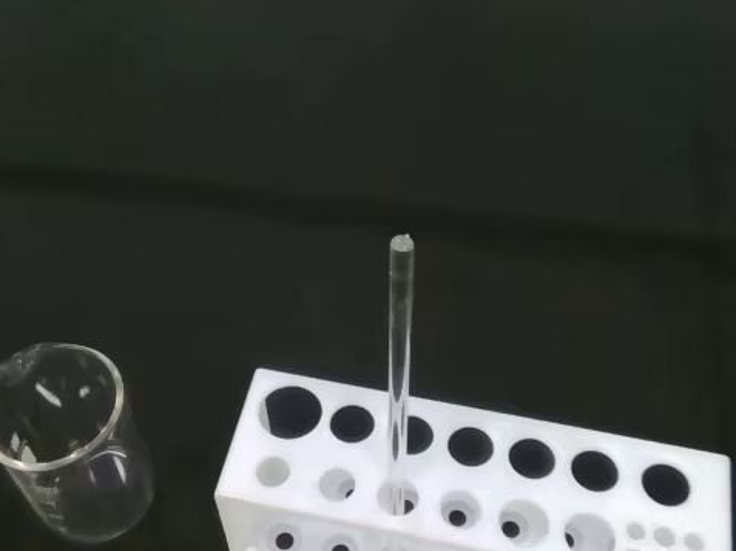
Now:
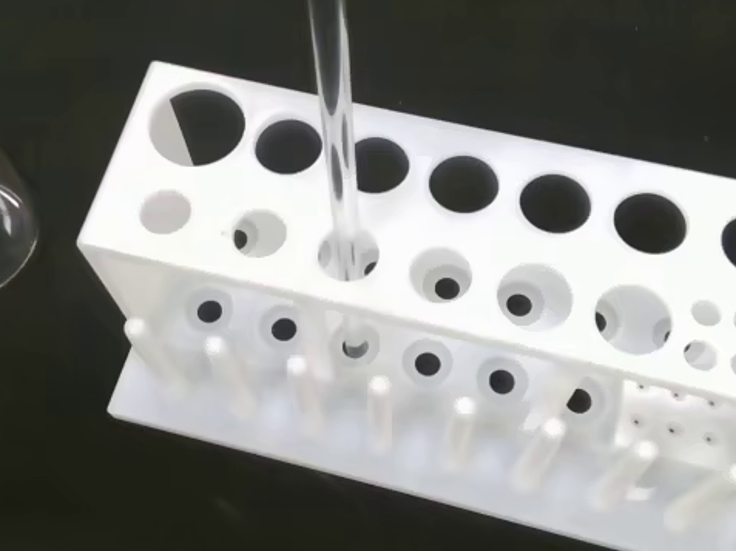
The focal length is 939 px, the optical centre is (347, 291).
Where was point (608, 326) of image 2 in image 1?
[575, 543]
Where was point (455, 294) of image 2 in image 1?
[464, 522]
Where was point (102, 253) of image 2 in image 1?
[230, 501]
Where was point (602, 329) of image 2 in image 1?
[571, 545]
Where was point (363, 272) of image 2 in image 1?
[404, 508]
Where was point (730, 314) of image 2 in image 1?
[651, 531]
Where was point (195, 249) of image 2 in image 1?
[294, 496]
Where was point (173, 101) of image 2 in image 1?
[270, 394]
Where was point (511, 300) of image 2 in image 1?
[505, 526]
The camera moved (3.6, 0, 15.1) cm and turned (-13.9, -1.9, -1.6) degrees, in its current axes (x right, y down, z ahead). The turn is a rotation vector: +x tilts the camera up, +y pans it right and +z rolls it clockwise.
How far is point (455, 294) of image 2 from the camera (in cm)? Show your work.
In image 1: (464, 522)
Lens distortion: small
Without the rotation = (464, 522) rotated by (13.9, 1.9, 1.6) degrees = (489, 294)
Disparity in x = 489 - 455 = 34 px
Pixels from centre = 489 - 347 = 142 px
Depth = (focal length · move right - pixels from centre · move ahead) / disparity = (939 · 3.6 - 142 · 15.1) / 34 = (3380.4 - 2144.2) / 34 = 1236.2 / 34 = 36.4 cm
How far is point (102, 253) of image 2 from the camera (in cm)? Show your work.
In image 1: (230, 501)
Lens distortion: small
Without the rotation = (230, 501) rotated by (13.9, 1.9, 1.6) degrees = (261, 267)
Disparity in x = 261 - 102 = 159 px
Pixels from centre = 261 - 347 = -86 px
Depth = (focal length · move right - pixels from centre · move ahead) / disparity = (939 · 3.6 - (-86) · 15.1) / 159 = (3380.4 - (-1298.6)) / 159 = 4679 / 159 = 29.4 cm
